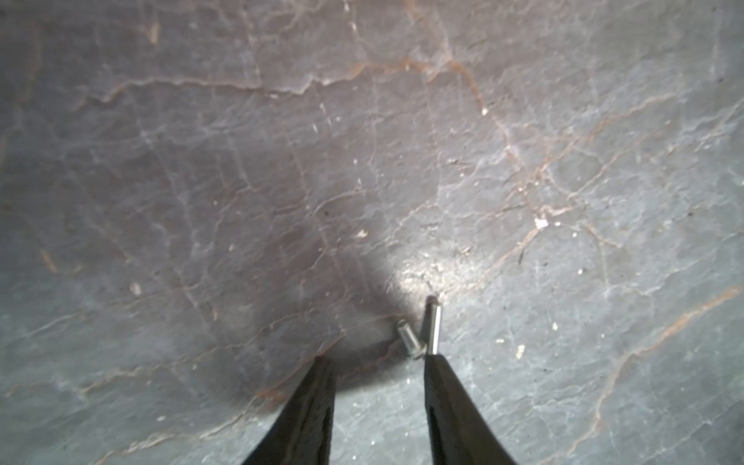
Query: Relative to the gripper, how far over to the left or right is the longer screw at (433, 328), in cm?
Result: 2.3 cm to the right
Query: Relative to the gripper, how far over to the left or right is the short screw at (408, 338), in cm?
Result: 1.3 cm to the right
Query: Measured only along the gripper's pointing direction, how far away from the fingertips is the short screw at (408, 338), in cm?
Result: 1.0 cm
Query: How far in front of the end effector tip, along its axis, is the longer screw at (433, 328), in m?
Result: 0.012 m
